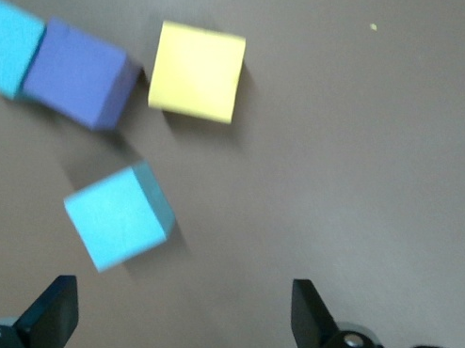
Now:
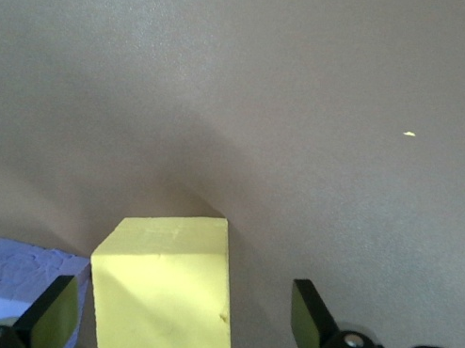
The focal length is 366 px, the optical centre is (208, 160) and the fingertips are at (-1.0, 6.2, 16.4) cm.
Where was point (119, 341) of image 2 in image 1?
[164, 82]
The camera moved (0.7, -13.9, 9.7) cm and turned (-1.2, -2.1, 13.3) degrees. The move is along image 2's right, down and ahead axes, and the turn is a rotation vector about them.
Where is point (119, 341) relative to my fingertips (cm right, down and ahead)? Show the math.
In image 1: (164, 82)
Lens distortion: small
Corrected for the turn = (164, 82) rotated by (1.2, 2.1, -13.3) degrees = (160, 85)
Disparity in y = 85 - 341 = -256 px
Pixels from centre = 85 - 160 = -75 px
Depth = (focal length * move down - pixels from centre * move ahead) / disparity = (366 * (-13.9) - (-75) * 9.7) / (-256) = (-5087.4 - (-727.5)) / (-256) = -4359.9 / (-256) = 17.0 cm
Right of the camera = (x - centre x) * depth / focal length = (119 - 208) * 17.0 / 366 = -4.1 cm
Down from the camera = (y - centre y) * depth / focal length = (341 - 160) * 17.0 / 366 = 8.4 cm
Offset = (right, down, depth) - fingertips = (-4.1, 8.4, 17.0) - (-1.0, 6.2, 16.4) = (-3.1, 2.2, 0.6) cm
Between the fingers? no
